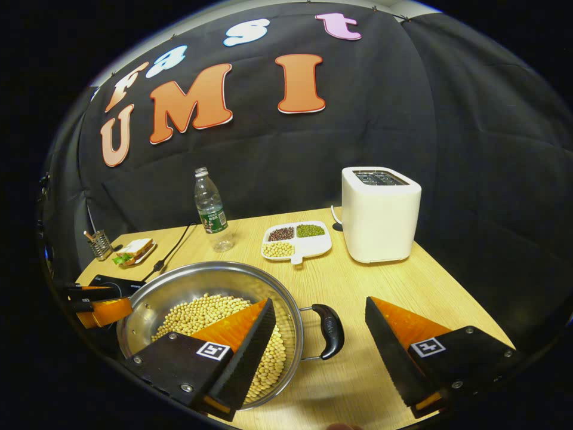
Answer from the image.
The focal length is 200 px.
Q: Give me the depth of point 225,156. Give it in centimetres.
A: ~62.7 cm
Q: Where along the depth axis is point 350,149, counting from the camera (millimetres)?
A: ~621 mm
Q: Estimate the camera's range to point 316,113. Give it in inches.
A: ~22.6 in
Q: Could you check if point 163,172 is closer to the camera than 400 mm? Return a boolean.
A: False
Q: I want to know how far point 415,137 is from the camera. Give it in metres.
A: ~0.580 m
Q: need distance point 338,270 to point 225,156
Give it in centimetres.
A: ~55.6 cm
